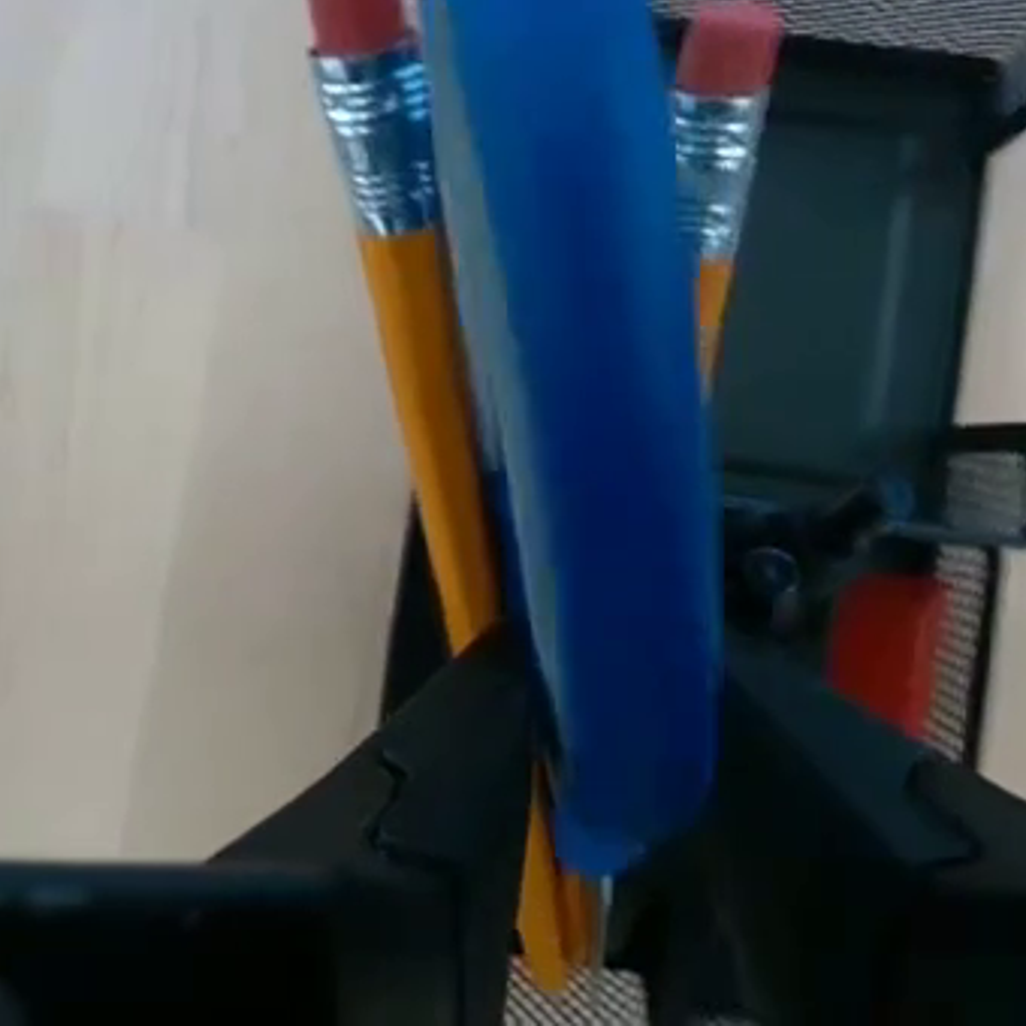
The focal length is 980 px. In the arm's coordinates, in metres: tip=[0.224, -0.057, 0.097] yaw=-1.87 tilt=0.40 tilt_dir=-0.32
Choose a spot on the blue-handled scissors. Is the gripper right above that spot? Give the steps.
Blue-handled scissors: pixel (574, 393)
Where the gripper would land: (581, 664)
Gap right in the image ≈ -0.005 m
Gap up in the image ≈ 0.023 m
Image right, in the arm's axes = (cos(yaw), sin(yaw)) = (cos(-1.87), sin(-1.87)) = (-0.295, -0.956)
Image up, in the arm's axes = (-sin(yaw), cos(yaw)) = (0.956, -0.295)
Move = gap right * image right + gap up * image up = -0.005 * (-0.295, -0.956) + 0.023 * (0.956, -0.295) = (0.023, -0.002) m
Target = tip + move = (0.224, -0.057) + (0.023, -0.002) = (0.247, -0.059) m
Length of the move = sqrt(0.023^2 + (-0.002)^2) = 0.023 m
Lined up (within 0.02 m)? 0.023 >= 0.02, so no
